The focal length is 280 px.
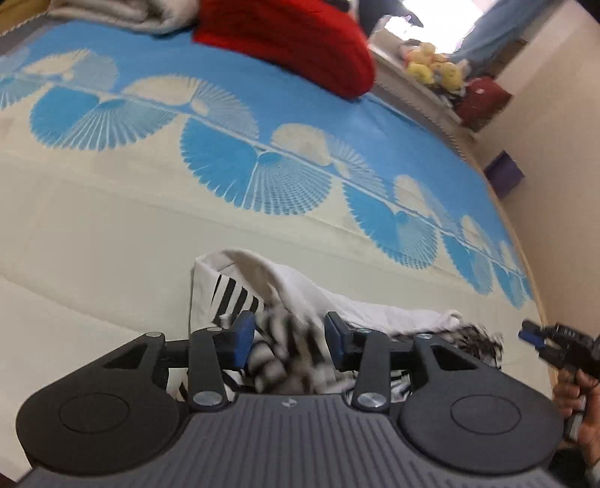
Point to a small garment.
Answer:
[284, 338]

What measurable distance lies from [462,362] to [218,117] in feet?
1.58

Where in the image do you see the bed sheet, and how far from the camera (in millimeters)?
(93, 240), 232 millimeters

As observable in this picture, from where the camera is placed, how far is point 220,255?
0.27 metres

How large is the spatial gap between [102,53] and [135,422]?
0.68m

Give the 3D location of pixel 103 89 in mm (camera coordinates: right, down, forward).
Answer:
(-331, -276, 328)

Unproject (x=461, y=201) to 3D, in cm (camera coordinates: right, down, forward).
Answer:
(55.3, -16.8, 81.4)

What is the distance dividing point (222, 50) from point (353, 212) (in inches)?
21.82

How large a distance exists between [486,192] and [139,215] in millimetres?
1329

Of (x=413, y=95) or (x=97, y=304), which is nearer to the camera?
(x=97, y=304)

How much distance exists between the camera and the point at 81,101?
0.966 feet

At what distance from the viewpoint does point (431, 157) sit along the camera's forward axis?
0.89 m

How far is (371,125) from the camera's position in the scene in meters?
0.75

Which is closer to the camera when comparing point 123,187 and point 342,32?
point 123,187

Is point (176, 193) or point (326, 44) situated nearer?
point (176, 193)

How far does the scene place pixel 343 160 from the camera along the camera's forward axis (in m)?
0.55

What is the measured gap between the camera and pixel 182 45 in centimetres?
51.0

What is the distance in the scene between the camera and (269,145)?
45.6cm

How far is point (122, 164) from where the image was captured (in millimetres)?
291

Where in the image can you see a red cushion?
[288,41]
